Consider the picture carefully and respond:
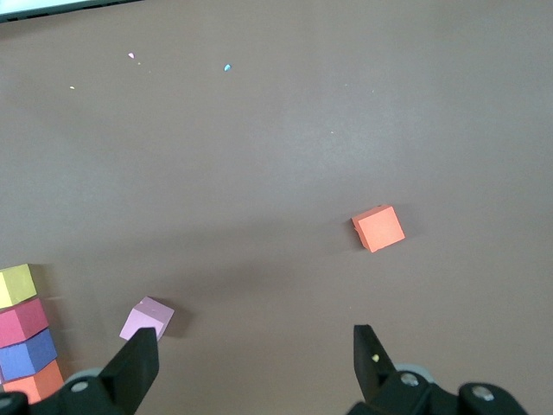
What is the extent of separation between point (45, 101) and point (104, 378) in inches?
26.63

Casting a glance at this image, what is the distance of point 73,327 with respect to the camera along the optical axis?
2.142 ft

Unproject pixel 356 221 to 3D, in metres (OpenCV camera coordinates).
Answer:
(0.136, 0.023, 0.585)

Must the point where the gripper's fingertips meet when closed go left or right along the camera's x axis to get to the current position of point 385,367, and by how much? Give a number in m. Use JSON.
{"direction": "right", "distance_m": 0.048}

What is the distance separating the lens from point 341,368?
643mm

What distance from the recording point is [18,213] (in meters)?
0.635

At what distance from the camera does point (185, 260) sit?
2.077 feet

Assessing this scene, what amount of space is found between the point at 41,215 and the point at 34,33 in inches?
13.16

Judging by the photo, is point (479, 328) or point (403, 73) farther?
point (479, 328)

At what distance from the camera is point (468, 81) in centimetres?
58.5

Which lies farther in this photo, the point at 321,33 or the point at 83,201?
the point at 83,201

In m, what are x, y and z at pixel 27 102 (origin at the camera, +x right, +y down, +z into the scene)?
(-0.467, -0.198, 0.616)

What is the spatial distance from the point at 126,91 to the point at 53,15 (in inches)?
7.36

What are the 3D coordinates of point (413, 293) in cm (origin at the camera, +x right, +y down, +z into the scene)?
(25.3, 15.9, 62.5)

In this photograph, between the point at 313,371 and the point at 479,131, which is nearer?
the point at 479,131

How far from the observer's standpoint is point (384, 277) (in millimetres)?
624

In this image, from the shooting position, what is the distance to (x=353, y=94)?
0.595 meters

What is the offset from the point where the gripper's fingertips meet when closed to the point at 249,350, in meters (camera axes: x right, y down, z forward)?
(-0.046, 0.215, 0.483)

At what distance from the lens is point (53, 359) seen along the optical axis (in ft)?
2.127

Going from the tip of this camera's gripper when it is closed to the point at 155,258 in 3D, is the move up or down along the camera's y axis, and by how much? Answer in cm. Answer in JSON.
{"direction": "down", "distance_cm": 3.6}

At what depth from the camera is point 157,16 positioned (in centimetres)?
59.4

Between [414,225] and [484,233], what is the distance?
12.9 centimetres

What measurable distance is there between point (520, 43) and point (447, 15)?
0.136m

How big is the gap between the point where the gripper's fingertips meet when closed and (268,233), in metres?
0.460

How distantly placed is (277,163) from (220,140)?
0.112m
